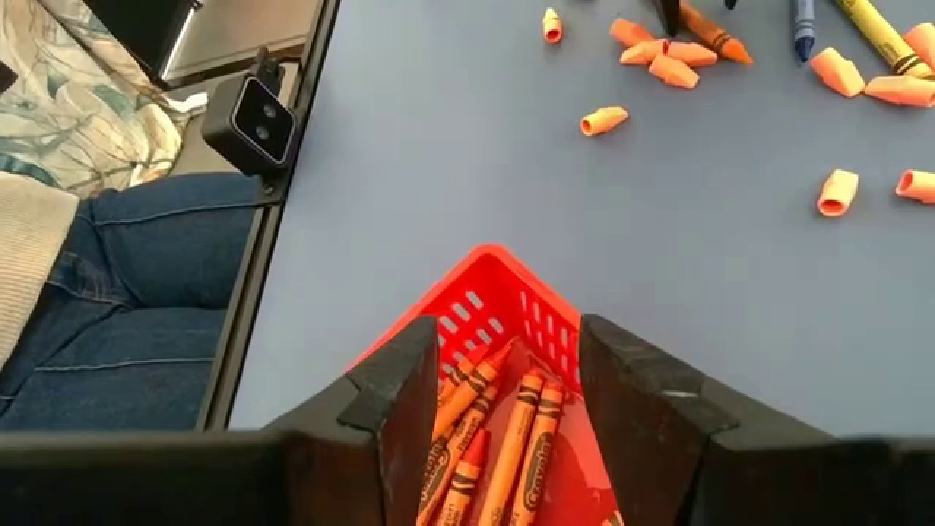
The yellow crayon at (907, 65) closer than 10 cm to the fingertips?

No

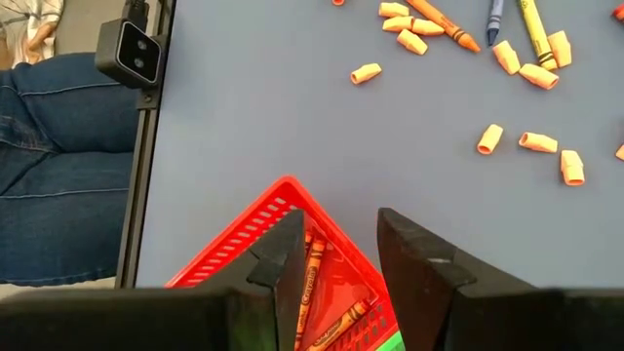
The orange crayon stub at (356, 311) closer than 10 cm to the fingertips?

No

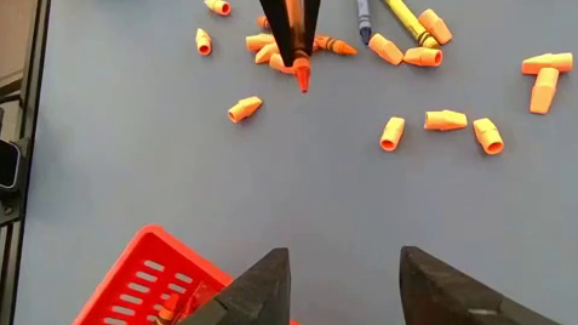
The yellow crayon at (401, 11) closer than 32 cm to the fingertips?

Yes

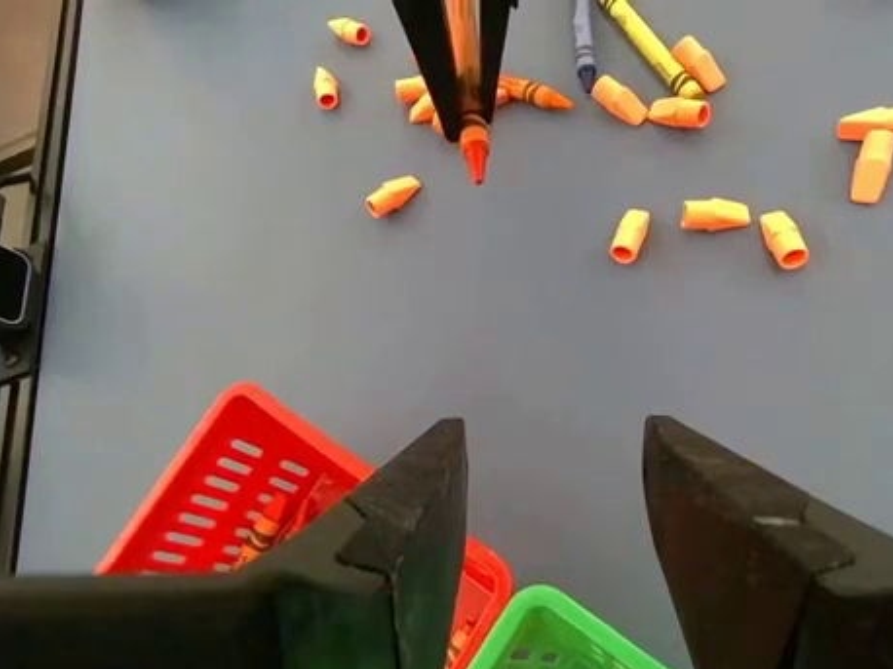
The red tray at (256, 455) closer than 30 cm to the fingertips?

Yes

